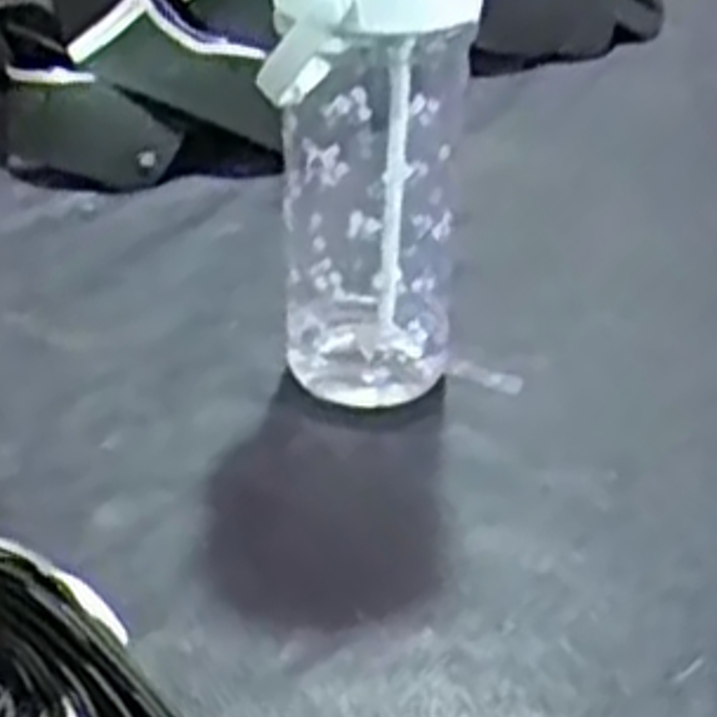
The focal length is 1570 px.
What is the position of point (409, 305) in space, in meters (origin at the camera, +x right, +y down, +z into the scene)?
(0.024, -0.025, 0.751)

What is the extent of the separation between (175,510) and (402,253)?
0.580 ft

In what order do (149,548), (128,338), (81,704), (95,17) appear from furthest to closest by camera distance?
(95,17) → (128,338) → (149,548) → (81,704)

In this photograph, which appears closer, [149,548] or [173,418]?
[149,548]

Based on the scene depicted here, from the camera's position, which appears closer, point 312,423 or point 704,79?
point 312,423

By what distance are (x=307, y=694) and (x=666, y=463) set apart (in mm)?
216

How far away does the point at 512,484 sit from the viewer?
69.6cm

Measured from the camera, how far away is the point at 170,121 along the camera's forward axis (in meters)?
0.984

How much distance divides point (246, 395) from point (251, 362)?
0.105 feet

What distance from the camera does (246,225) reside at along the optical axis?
91.4cm

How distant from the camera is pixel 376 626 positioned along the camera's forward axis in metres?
0.593

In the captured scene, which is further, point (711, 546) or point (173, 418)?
point (173, 418)

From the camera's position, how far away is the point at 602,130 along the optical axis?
3.402ft

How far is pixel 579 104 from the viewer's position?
3.454ft

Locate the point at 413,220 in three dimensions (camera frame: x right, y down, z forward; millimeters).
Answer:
(26, -63, 734)

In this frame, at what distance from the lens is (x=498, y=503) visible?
0.677m

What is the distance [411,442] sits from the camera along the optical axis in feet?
2.342

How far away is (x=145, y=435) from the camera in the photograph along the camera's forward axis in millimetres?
705

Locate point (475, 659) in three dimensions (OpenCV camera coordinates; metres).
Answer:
(0.044, 0.113, 0.580)

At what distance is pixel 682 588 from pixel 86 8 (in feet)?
1.937

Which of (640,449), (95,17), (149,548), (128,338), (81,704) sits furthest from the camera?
(95,17)

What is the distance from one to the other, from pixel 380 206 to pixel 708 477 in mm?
193

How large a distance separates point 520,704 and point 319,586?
0.320ft
